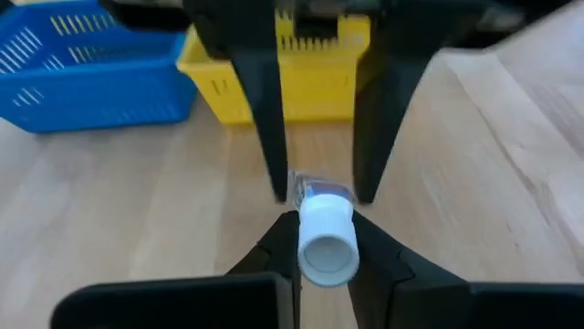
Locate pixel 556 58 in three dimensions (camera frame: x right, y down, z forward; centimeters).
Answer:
(23.8, -10.0, 26.6)

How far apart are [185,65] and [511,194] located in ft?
0.695

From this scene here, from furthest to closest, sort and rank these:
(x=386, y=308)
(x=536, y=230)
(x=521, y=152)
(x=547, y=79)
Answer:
(x=547, y=79)
(x=521, y=152)
(x=536, y=230)
(x=386, y=308)

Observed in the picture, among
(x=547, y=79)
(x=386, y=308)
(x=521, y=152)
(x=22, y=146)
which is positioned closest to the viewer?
(x=386, y=308)

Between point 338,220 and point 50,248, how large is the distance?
0.591ft

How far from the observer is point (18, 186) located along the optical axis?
19.8cm

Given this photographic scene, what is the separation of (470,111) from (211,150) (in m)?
0.198

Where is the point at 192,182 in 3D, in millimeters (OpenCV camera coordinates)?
(-67, 9, 194)

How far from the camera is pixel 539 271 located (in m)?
0.150

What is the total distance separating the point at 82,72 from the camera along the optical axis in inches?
7.17

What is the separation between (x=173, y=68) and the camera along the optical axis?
7.51 inches

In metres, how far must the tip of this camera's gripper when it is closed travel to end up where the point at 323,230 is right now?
0.036

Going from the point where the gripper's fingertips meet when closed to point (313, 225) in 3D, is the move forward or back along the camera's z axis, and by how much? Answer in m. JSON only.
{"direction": "back", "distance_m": 0.032}

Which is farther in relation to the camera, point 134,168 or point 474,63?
point 474,63

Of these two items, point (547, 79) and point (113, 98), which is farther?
point (547, 79)

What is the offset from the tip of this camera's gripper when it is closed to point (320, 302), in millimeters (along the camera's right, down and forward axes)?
(3, 47, 36)

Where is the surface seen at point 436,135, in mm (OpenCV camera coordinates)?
(102, -23, 211)

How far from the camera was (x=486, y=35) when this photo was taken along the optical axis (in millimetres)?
133

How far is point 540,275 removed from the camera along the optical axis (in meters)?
0.149

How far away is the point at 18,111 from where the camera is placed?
20.5 centimetres

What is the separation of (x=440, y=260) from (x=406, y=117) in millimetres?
112

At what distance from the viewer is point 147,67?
0.607ft

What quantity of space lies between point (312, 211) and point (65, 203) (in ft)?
0.605

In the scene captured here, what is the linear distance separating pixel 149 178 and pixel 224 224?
6.7cm

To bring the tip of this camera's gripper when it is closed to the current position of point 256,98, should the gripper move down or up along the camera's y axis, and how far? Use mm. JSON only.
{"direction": "up", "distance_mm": 44}

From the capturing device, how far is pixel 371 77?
0.112m

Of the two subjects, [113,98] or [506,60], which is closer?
[113,98]
